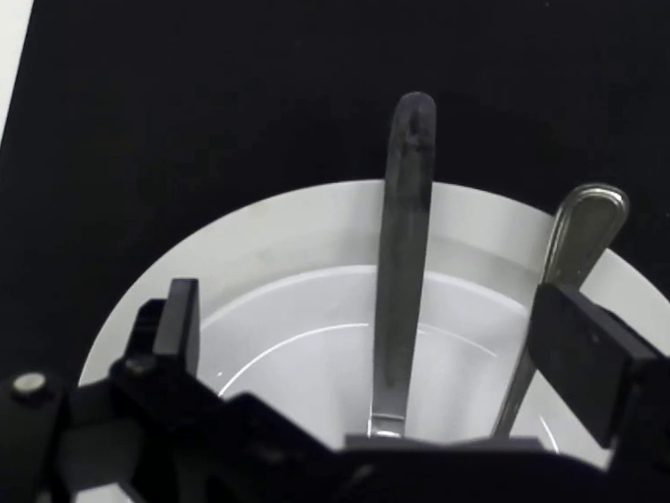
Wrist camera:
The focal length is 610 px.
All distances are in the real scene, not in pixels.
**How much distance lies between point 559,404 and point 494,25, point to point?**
Around 13.5 cm.

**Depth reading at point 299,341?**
Around 23.3 cm.

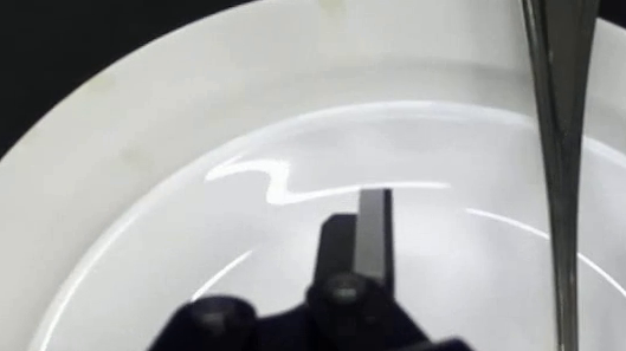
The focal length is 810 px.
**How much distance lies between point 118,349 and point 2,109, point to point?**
Around 6.7 cm.

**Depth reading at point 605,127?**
Around 18.1 cm.

